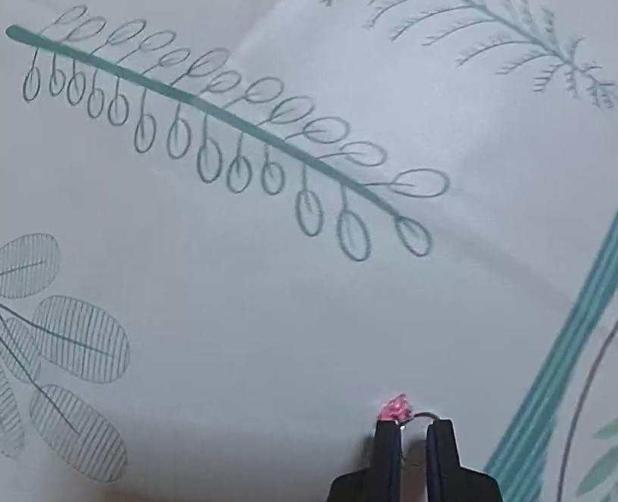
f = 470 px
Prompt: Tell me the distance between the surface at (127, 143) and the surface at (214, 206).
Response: 3.9 centimetres

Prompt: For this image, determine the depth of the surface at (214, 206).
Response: 13.7 centimetres

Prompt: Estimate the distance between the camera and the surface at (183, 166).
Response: 13.9 centimetres

